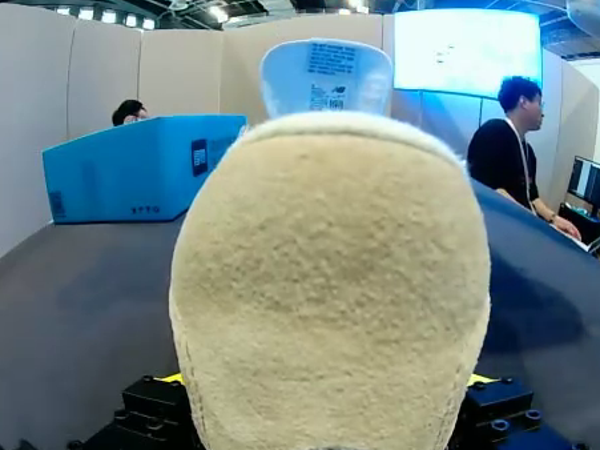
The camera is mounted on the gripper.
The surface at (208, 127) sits 44.4 centimetres from the camera.
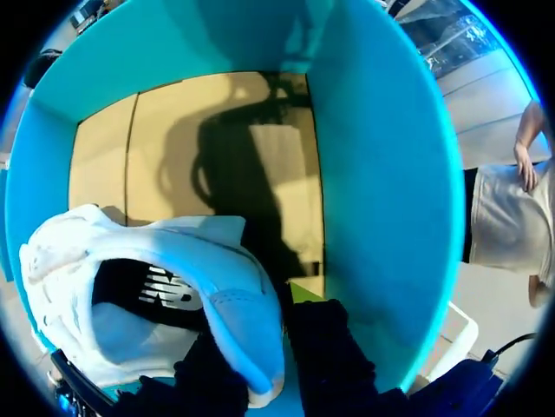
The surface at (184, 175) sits 16.0 centimetres from the camera.
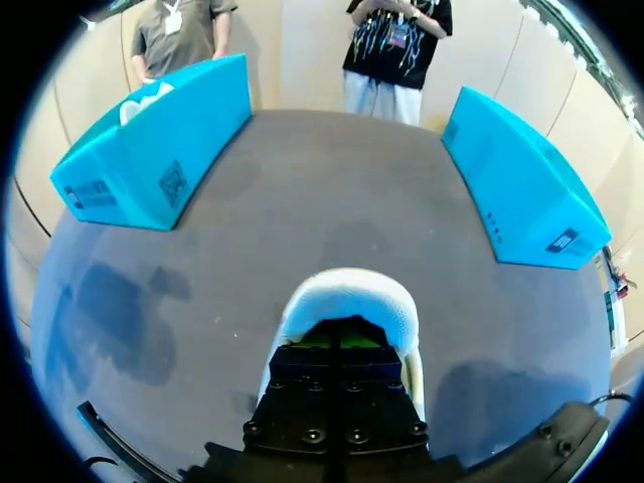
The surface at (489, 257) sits 22.5 centimetres from the camera.
